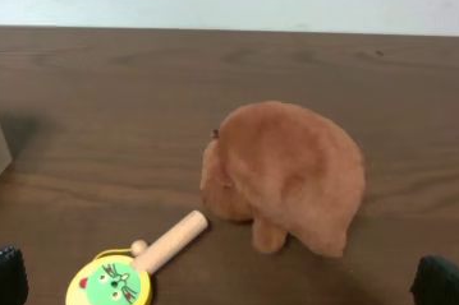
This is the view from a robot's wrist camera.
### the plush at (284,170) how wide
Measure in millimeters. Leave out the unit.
105

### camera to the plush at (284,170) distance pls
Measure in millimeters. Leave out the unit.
245

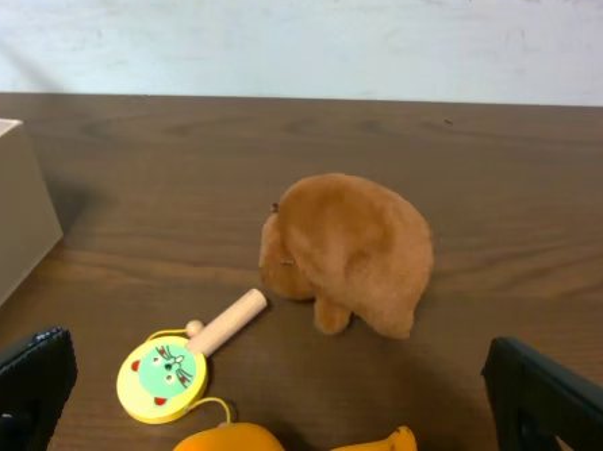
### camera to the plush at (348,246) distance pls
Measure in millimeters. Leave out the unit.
245

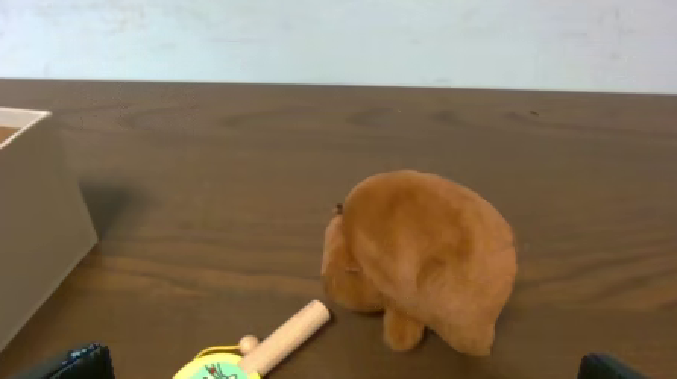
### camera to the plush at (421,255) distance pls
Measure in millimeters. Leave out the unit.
245

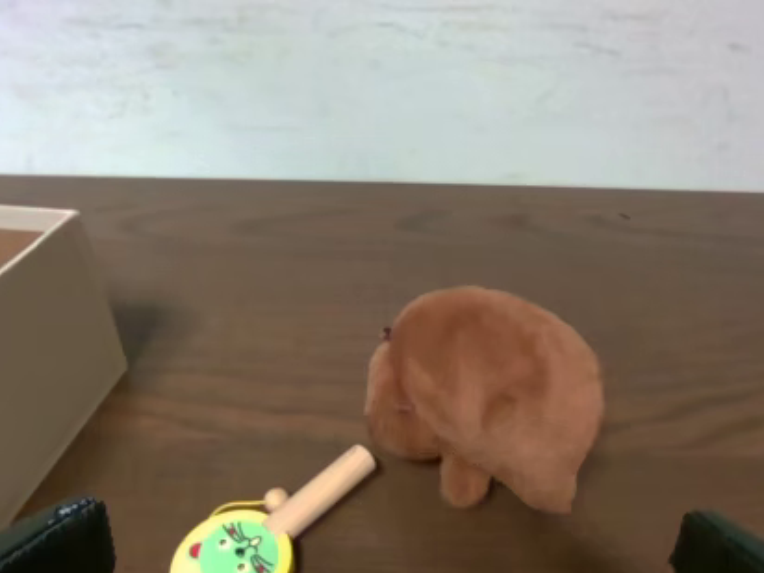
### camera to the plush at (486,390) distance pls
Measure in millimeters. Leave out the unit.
246

